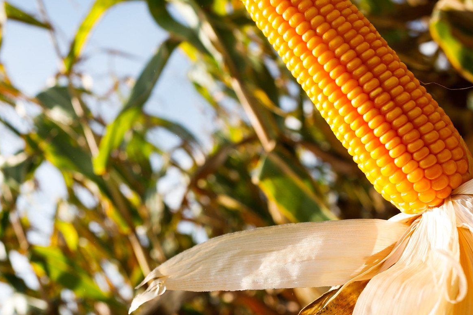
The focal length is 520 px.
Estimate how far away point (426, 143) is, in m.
0.298
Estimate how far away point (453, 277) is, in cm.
27.9
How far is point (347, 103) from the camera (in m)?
0.311
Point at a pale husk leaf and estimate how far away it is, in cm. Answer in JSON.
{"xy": [276, 256], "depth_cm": 31.1}
